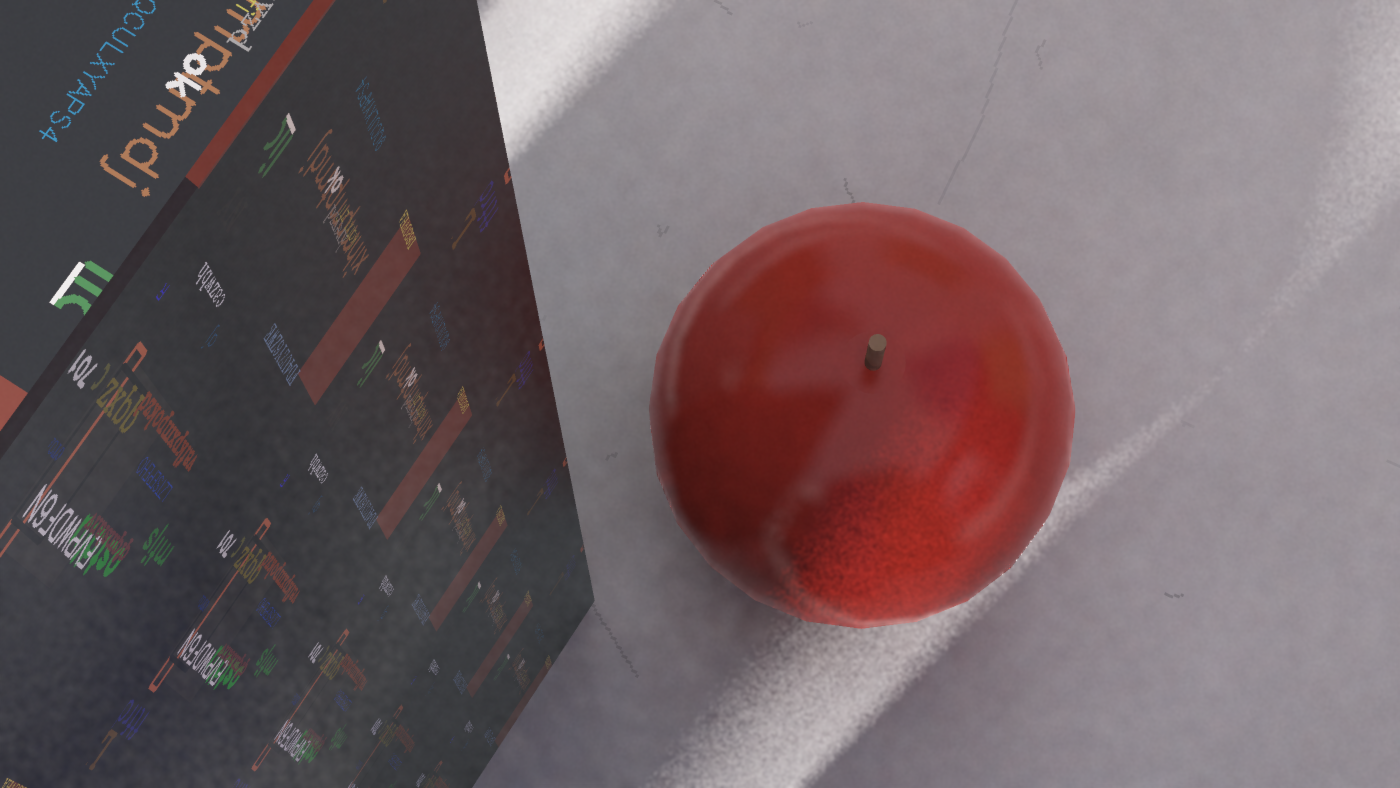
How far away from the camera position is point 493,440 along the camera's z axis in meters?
0.295

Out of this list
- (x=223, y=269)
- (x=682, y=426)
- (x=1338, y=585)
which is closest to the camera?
(x=223, y=269)

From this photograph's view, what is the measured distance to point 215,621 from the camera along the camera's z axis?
232 mm

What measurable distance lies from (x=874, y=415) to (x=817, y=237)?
1.21 inches

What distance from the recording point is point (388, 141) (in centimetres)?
20.1

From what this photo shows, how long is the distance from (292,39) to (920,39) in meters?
0.299

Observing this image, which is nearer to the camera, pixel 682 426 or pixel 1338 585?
pixel 682 426

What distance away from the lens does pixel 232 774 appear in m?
0.270

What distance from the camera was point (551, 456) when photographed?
0.331m

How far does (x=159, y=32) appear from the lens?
0.172 meters

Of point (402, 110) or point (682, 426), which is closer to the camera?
point (402, 110)

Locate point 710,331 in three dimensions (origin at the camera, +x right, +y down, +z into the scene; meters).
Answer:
(0.002, -0.009, 0.395)

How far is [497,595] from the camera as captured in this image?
35.1 centimetres

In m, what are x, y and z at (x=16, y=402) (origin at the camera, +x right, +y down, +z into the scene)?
(-0.042, 0.001, 0.166)

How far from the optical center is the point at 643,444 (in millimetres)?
443

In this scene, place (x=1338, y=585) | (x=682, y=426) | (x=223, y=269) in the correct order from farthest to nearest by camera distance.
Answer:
(x=1338, y=585) → (x=682, y=426) → (x=223, y=269)

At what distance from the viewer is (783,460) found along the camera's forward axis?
0.385 meters

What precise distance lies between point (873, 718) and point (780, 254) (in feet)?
0.270

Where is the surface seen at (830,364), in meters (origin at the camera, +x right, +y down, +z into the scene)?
(0.019, -0.004, 0.385)

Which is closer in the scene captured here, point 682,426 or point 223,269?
point 223,269

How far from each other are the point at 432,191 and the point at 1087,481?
241mm

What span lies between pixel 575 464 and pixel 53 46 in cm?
27.3

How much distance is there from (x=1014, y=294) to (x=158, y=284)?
0.784ft
